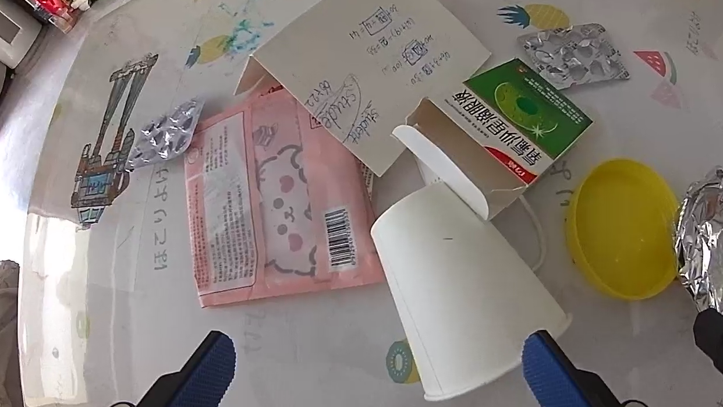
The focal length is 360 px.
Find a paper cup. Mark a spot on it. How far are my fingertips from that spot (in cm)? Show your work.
Where the fingertips would meet: pixel (378, 339), depth: about 13.1 cm
Paper cup: pixel (470, 301), depth: about 13.1 cm
Ahead = object depth - fingertip depth = 13.1 - 13.1 = 0.0 cm
Right of the fingertips: about 3.4 cm
Down from the fingertips: about -1.4 cm
Distance = sqrt(ahead^2 + right^2 + down^2) = sqrt(0.0^2 + 3.4^2 + (-1.4)^2) = 3.7 cm
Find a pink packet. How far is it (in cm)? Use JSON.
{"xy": [279, 210], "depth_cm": 19.4}
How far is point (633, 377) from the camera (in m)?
0.151
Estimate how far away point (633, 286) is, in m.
0.161
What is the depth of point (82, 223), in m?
0.232
